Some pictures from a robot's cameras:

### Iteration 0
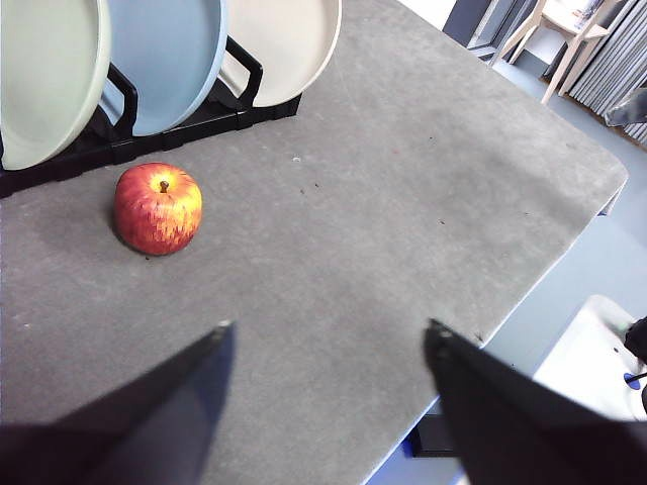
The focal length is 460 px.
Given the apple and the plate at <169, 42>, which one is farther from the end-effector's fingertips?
The plate.

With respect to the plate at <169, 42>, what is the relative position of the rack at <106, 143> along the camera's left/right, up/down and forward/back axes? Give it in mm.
58 millimetres to the left, then 105 millimetres down, then 11 millimetres back.


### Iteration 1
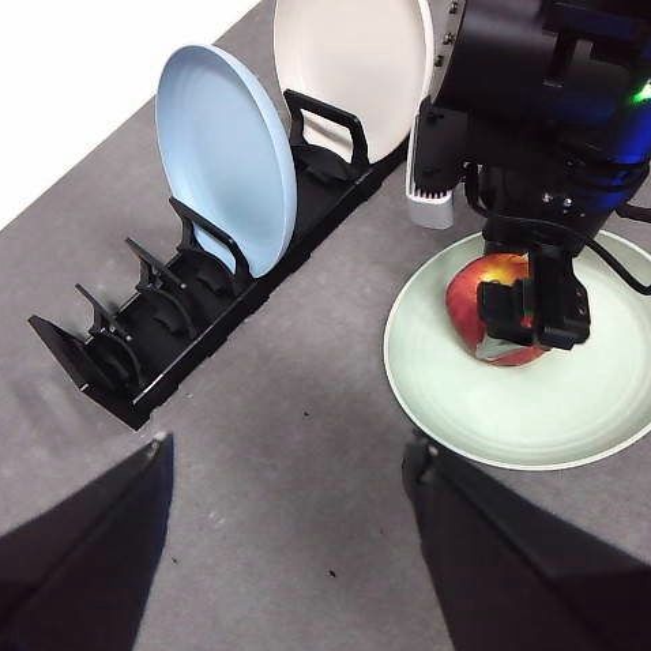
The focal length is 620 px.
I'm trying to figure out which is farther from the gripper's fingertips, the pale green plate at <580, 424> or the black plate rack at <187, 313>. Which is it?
The black plate rack.

